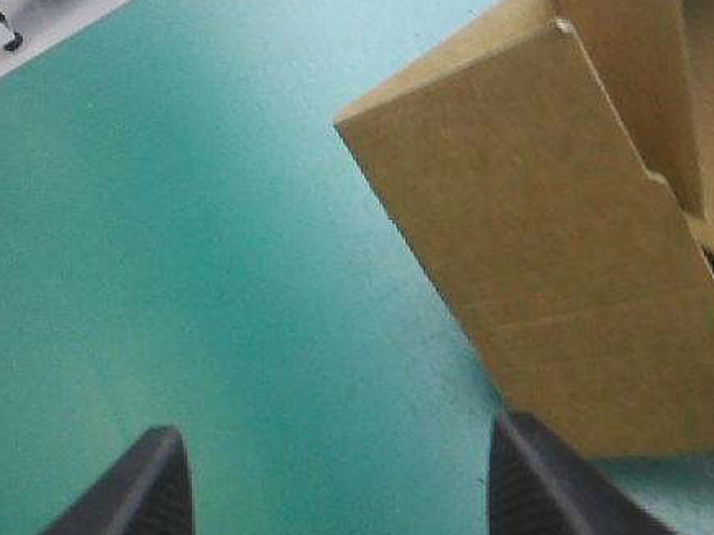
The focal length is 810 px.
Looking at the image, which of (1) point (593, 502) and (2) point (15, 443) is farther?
(2) point (15, 443)

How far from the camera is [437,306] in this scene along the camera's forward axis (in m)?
0.43

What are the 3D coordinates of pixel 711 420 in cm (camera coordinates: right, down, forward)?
(13.2, 5.8, 31.1)

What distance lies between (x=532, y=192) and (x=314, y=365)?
196 millimetres

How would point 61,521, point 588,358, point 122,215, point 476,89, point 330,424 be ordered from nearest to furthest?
point 61,521
point 476,89
point 588,358
point 330,424
point 122,215

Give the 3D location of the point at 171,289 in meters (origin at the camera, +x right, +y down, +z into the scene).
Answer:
(-0.111, 0.013, 0.483)

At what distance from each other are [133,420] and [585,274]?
275mm

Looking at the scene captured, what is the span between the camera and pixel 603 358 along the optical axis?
1.025ft

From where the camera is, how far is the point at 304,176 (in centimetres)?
49.0

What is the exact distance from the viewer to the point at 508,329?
32.0 cm

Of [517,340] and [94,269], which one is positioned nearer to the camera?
[517,340]

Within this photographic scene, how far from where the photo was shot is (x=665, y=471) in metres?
0.36

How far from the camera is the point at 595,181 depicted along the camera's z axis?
0.26 m

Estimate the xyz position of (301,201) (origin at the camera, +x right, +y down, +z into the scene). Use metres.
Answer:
(-0.033, -0.040, 0.483)

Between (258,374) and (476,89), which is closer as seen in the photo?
(476,89)

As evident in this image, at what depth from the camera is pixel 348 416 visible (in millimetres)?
415

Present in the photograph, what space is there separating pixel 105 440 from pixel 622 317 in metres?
0.29

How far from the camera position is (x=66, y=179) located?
21.73 inches

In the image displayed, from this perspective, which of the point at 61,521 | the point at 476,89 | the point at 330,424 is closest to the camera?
the point at 61,521

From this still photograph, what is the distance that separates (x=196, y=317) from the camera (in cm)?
46.9

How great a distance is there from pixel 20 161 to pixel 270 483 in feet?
1.03

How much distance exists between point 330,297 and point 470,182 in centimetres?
18.3

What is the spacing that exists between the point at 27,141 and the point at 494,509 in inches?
21.53
